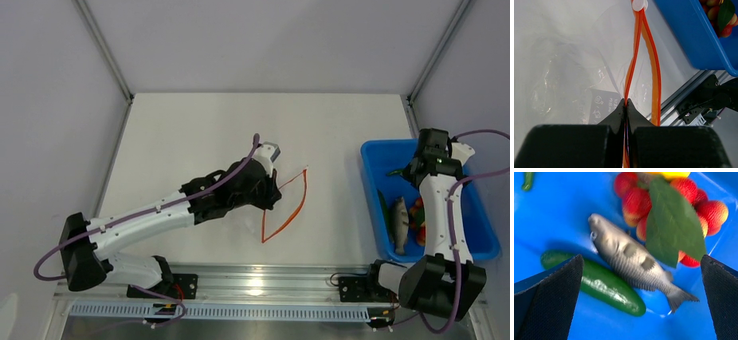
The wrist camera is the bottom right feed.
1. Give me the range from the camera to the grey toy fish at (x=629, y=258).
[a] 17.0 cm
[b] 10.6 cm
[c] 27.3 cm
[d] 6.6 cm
[c] 27.3 cm
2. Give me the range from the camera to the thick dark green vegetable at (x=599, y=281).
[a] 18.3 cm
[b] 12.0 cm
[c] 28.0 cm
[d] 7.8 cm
[c] 28.0 cm
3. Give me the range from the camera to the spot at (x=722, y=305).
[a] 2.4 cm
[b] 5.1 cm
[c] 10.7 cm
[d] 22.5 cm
[c] 10.7 cm
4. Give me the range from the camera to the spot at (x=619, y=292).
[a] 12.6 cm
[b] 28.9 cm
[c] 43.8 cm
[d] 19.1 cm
[b] 28.9 cm
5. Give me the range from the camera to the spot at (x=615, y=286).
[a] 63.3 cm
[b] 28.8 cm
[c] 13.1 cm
[b] 28.8 cm
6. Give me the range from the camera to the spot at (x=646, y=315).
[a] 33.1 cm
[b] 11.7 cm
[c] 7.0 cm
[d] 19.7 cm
[a] 33.1 cm
